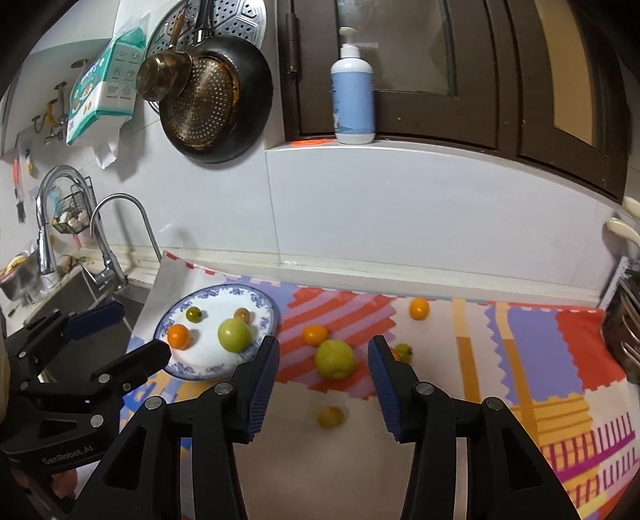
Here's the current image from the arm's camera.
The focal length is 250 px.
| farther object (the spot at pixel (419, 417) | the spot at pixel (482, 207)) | spot at pixel (482, 207) |
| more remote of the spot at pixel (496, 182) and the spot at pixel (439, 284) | spot at pixel (439, 284) |
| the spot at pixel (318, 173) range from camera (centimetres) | 33.9 |
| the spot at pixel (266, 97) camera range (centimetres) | 27.5 |
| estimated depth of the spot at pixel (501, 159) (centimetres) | 28.3 |
